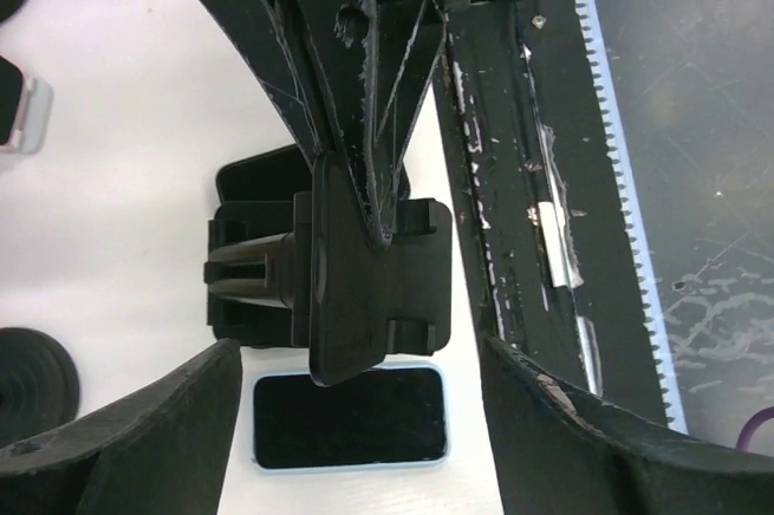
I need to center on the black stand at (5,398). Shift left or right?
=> Left.
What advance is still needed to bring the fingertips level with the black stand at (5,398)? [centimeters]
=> Roughly 10.2 centimeters.
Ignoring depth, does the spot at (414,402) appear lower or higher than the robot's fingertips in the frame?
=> Lower.
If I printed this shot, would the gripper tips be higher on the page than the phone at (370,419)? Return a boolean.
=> True.
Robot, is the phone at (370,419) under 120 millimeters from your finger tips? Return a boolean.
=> False
